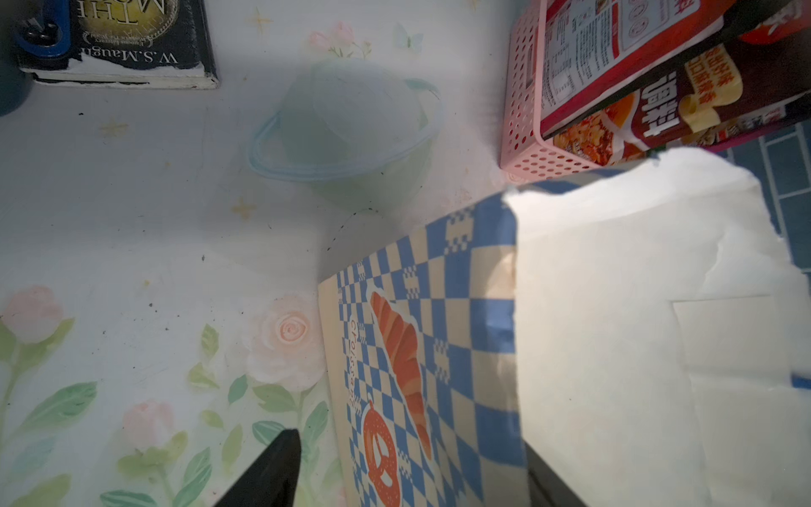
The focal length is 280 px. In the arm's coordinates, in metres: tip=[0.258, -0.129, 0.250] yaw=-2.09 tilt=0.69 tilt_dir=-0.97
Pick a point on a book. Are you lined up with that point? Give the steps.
Book: at (142, 43)
Going straight down, the gripper lands at: (331, 357)
Gap right in the picture ≈ -0.183 m
Gap up in the picture ≈ 0.284 m
Picture right, in the arm's axes = (cos(yaw), sin(yaw)) = (cos(-2.09), sin(-2.09)) = (-0.496, -0.868)
Picture up, in the arm's axes = (-sin(yaw), cos(yaw)) = (0.868, -0.496)
Move = gap right · picture right + gap up · picture up = -0.183 · (-0.496, -0.868) + 0.284 · (0.868, -0.496) = (0.337, 0.018) m
Target = tip + move = (0.258, -0.129) + (0.337, 0.018) = (0.595, -0.111) m
Length of the move = √(0.337² + 0.018²) = 0.337 m
Lined up (within 0.02 m)? 0.337 ≥ 0.02, so no
